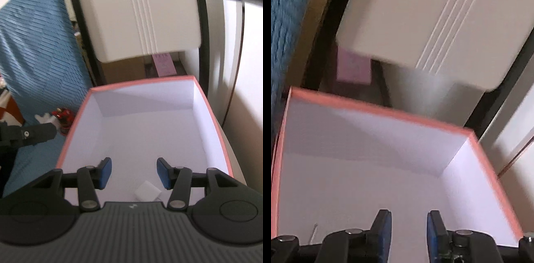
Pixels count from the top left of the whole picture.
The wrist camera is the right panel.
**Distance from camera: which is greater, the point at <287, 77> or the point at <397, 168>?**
point at <397, 168>

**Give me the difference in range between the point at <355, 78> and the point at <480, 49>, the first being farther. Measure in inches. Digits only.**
30.9

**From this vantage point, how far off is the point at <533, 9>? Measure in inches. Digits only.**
17.2

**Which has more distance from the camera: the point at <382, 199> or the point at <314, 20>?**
point at <382, 199>

